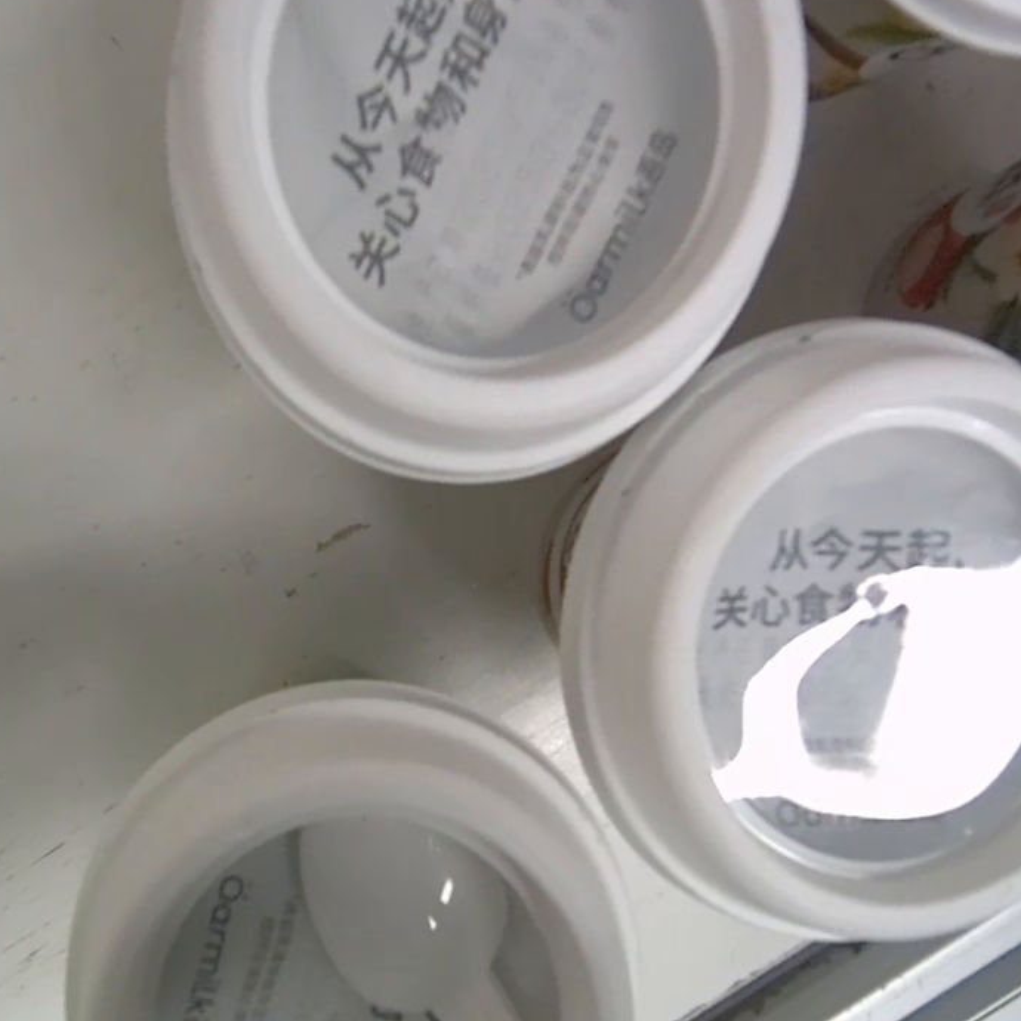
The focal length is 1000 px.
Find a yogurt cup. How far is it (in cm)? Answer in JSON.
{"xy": [489, 110], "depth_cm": 11.4}
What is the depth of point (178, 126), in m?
0.107
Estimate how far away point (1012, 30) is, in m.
0.118
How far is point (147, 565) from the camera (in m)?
0.182
